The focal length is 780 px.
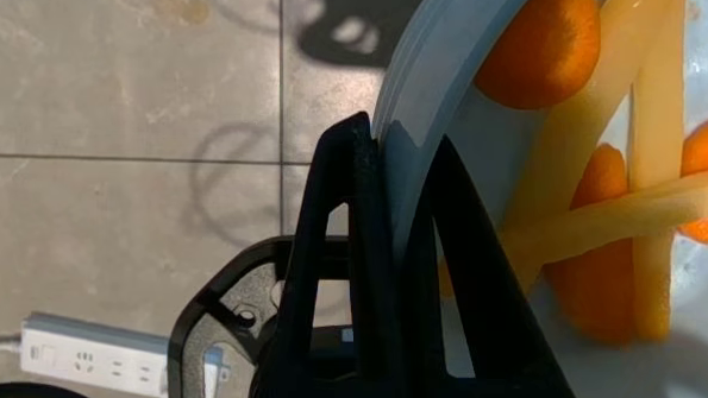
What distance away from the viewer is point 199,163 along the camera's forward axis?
0.760m

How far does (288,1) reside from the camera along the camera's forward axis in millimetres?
708

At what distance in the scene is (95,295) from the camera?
0.813 meters

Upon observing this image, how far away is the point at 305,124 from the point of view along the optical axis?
74.3cm

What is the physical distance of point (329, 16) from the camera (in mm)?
712

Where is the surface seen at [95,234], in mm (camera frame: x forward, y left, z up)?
(788, 268, -37)

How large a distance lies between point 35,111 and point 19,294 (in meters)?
0.207

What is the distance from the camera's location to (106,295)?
81.3cm

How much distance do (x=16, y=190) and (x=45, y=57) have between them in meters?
0.145

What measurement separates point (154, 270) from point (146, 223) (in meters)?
0.052

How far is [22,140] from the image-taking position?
2.478 feet

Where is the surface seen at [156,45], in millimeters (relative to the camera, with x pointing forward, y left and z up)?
(722, 188, 146)

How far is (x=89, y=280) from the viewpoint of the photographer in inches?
31.75

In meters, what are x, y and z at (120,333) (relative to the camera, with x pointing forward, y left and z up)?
(0.817, 0.250, -0.144)

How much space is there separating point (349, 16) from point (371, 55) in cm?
4.2

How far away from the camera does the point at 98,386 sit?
816mm

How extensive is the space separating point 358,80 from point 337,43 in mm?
40
